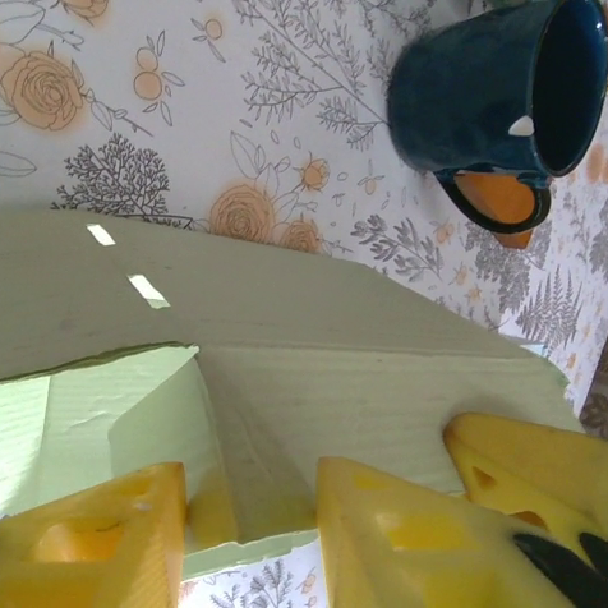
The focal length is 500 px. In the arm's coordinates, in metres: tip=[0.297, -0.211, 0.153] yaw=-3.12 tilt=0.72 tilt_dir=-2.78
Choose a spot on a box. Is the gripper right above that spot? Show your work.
Box: at (340, 365)
Spot straight below the gripper: (252, 484)
Error right in the image ≈ 0.038 m
Error up in the image ≈ 0.011 m
Image right, in the arm's axes = (cos(yaw), sin(yaw)) = (cos(-3.12), sin(-3.12)) = (-1.000, -0.022)
Image up, in the arm's axes = (-sin(yaw), cos(yaw)) = (0.022, -1.000)
Move = error right × image right + error up × image up = 0.038 × (-1.000, -0.022) + 0.011 × (0.022, -1.000) = (-0.038, -0.012) m
New position = tip + move = (0.297, -0.211) + (-0.038, -0.012) = (0.259, -0.223) m
Length of the move = √((-0.038)² + (-0.012)²) = 0.040 m
Lined up (within 0.02 m)? 0.040 ≥ 0.02, so no
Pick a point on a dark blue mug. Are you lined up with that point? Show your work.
Dark blue mug: at (501, 86)
Spot straight below the gripper: (252, 484)
Error right in the image ≈ 0.205 m
Error up in the image ≈ 0.101 m
Image right, in the arm's axes = (cos(yaw), sin(yaw)) = (cos(-3.12), sin(-3.12)) = (-1.000, -0.022)
Image up, in the arm's axes = (-sin(yaw), cos(yaw)) = (0.022, -1.000)
Move = error right × image right + error up × image up = 0.205 × (-1.000, -0.022) + 0.101 × (0.022, -1.000) = (-0.203, -0.106) m
New position = tip + move = (0.297, -0.211) + (-0.203, -0.106) = (0.094, -0.317) m
Length of the move = √((-0.203)² + (-0.106)²) = 0.229 m
Lined up (within 0.02 m)? 0.229 ≥ 0.02, so no
